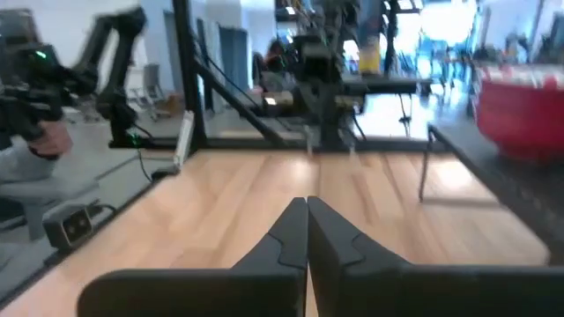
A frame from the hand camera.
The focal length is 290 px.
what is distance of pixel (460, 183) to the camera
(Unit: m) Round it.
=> 0.55m
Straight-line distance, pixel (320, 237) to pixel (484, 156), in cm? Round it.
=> 31cm
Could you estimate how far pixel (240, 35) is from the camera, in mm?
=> 4410mm
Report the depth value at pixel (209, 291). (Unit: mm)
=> 35mm
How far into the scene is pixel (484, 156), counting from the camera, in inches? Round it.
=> 12in
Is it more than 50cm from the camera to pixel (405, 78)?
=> yes
